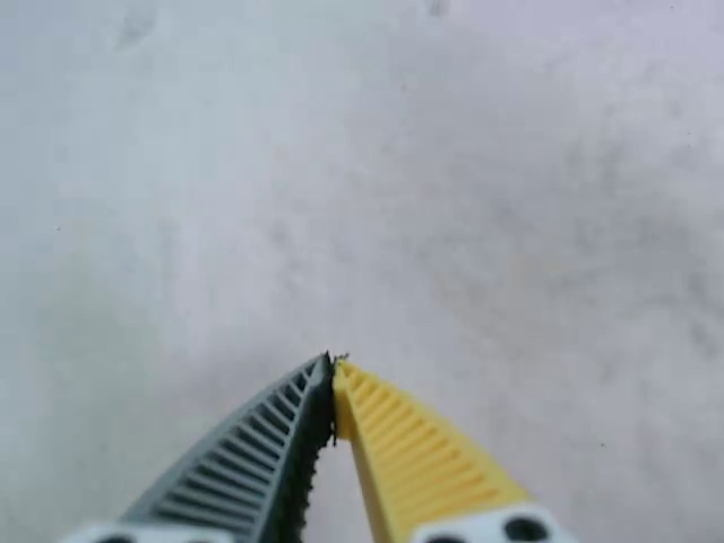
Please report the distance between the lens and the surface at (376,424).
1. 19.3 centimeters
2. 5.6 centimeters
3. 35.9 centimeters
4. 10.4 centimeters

4

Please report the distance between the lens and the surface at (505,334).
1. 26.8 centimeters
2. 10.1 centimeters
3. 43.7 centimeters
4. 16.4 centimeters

4

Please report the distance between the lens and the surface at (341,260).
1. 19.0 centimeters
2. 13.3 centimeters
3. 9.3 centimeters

1

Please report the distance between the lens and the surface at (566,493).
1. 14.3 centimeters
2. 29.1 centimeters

1

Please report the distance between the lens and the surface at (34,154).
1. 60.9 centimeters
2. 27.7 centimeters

2

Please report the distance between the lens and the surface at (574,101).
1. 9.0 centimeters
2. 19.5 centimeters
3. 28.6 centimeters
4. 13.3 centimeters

2

